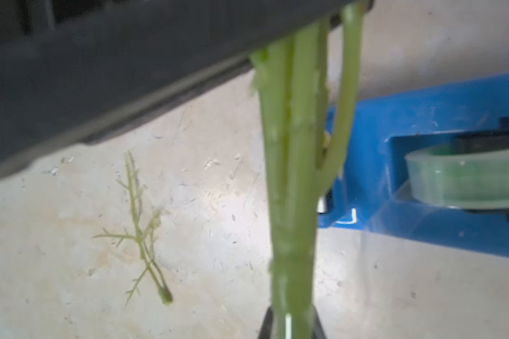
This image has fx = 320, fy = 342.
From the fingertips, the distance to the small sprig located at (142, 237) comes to 0.16 m.
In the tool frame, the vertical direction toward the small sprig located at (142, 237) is down.
